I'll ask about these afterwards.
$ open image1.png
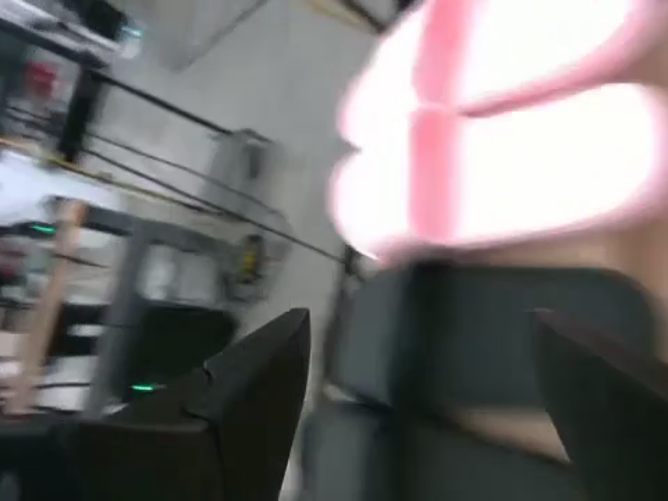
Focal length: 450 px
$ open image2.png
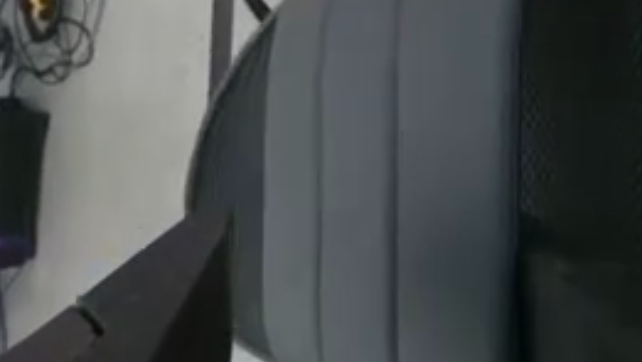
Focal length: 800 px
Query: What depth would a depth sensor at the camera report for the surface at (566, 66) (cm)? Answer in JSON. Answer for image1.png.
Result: {"estimate_cm": 23.4}
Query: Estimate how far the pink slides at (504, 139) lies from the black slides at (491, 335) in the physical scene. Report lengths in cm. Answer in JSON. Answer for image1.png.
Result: {"estimate_cm": 11.4}
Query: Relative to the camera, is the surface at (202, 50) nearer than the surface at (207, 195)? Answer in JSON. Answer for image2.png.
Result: {"estimate": false}
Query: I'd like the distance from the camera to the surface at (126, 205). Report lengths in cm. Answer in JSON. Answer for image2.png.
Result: {"estimate_cm": 190.0}
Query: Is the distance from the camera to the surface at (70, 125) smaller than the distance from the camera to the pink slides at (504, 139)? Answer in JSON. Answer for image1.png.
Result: {"estimate": false}
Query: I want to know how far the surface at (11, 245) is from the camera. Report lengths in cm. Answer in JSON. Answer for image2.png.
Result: {"estimate_cm": 218.8}
